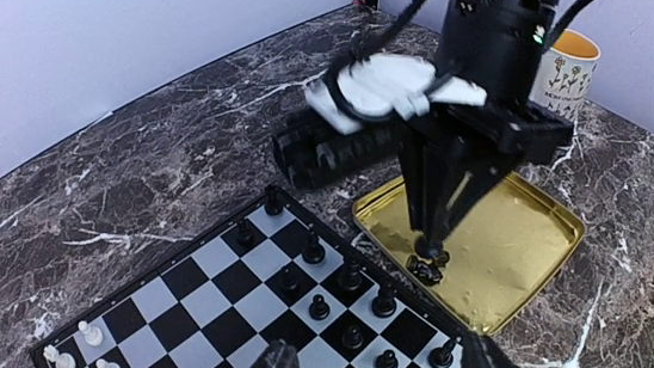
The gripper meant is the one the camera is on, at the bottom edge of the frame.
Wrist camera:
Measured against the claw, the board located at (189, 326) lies left.
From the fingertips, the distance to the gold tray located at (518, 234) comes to 31.6 centimeters.
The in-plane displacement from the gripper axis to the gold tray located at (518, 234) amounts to 13.8 centimeters to the right and 14.8 centimeters down.
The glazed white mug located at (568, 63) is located 42.5 centimeters from the end effector's fingertips.
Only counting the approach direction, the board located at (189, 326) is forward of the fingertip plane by 12.4 centimeters.
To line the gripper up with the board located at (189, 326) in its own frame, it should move 14.2 centimeters to the left and 15.1 centimeters down.
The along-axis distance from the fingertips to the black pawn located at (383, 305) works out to 15.3 centimeters.
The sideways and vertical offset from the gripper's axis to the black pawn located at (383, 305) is 0.5 centimeters to the right and 14.4 centimeters down.
